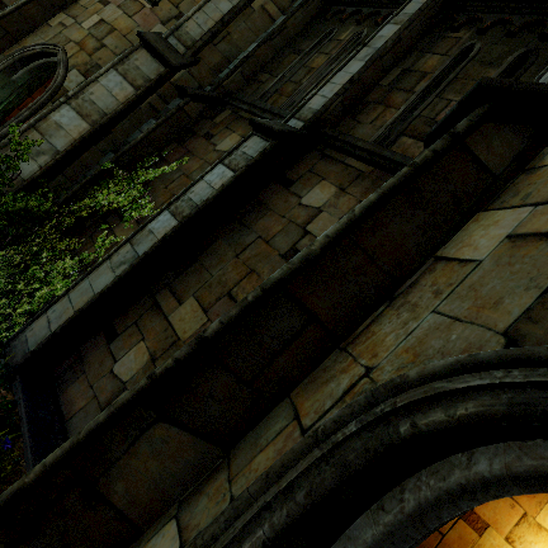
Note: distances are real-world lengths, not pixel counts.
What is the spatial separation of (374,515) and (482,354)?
781 mm

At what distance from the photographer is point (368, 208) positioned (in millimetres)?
2480

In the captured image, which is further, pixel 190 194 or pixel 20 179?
pixel 20 179

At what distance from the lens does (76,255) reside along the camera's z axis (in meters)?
8.14

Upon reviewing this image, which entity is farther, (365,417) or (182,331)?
(182,331)

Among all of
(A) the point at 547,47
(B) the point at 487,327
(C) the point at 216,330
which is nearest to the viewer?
(B) the point at 487,327

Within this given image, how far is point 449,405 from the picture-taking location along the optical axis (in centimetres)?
142

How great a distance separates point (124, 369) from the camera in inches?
224

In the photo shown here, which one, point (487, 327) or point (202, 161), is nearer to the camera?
point (487, 327)

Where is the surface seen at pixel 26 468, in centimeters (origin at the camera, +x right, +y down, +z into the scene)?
(-276, 219, 506)

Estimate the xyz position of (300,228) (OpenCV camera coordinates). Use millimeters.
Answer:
(400, -653, 5745)

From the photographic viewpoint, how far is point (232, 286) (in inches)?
224

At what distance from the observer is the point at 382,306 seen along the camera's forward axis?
101 inches

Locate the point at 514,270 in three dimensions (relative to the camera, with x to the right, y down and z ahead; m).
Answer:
(1.11, -0.02, 1.76)

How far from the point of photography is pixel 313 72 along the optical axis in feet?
26.6

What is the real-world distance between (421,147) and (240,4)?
6.17 meters

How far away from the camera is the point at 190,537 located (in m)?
2.09

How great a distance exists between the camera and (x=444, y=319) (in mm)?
1895

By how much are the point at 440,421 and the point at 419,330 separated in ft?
2.15

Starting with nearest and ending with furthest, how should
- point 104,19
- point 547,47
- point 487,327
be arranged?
point 487,327, point 547,47, point 104,19

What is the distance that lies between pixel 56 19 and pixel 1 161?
16.5ft

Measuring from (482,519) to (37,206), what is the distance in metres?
10.3

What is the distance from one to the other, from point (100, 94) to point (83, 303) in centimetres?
481
